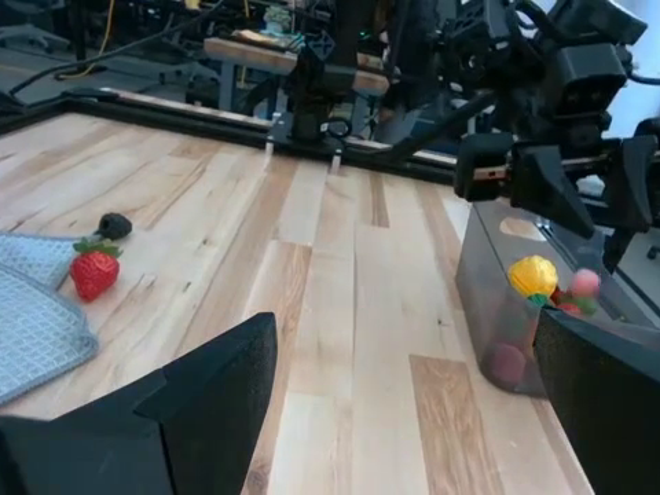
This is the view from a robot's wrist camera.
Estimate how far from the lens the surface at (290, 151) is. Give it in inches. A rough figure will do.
29 in
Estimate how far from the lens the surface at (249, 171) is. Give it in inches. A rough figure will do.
25 in
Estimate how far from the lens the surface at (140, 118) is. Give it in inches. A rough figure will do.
29 in
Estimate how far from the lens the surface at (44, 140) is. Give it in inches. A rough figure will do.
24 in
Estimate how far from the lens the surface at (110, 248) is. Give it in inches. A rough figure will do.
15 in
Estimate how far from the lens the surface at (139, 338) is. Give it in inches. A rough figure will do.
13 in
